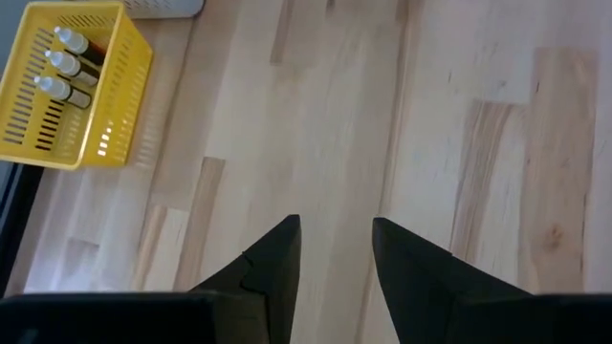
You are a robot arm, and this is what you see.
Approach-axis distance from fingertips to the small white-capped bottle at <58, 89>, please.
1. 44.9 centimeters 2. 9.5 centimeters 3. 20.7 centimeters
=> 3.
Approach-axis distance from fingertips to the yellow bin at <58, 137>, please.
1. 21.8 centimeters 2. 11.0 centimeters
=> 1.
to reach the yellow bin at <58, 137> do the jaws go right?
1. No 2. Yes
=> 1.
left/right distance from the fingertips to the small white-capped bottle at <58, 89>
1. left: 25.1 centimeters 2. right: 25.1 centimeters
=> 1.
